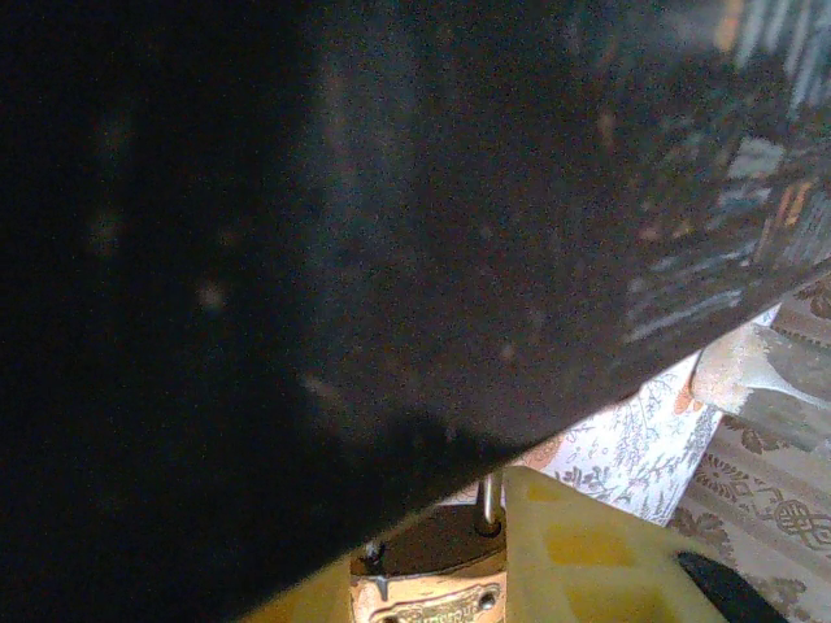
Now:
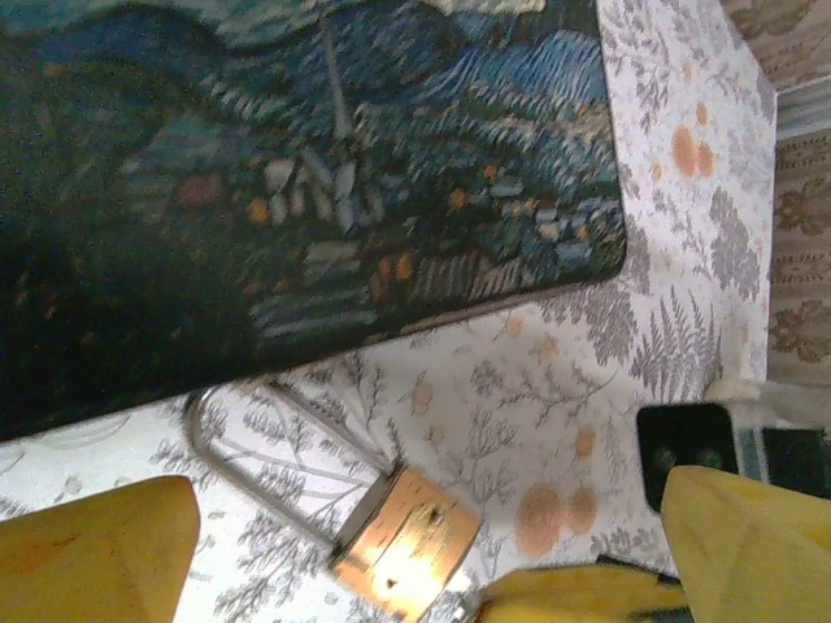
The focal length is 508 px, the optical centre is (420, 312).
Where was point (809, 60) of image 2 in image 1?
out of view
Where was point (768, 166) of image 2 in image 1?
out of view
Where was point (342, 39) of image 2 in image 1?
out of view
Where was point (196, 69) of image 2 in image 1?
out of view
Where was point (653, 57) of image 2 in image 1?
out of view
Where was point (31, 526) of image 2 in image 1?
on the gripper
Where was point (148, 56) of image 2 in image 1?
out of view
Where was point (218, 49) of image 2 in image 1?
out of view
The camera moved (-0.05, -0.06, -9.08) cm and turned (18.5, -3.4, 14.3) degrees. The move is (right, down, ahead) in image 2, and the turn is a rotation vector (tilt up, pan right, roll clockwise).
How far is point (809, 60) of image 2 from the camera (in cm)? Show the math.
Same point in image 1: out of view, so can't triangulate
Depth by eye ≈ 52.9 cm
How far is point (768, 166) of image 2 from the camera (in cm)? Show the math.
Same point in image 1: out of view, so can't triangulate
Depth by eye ≈ 53.0 cm
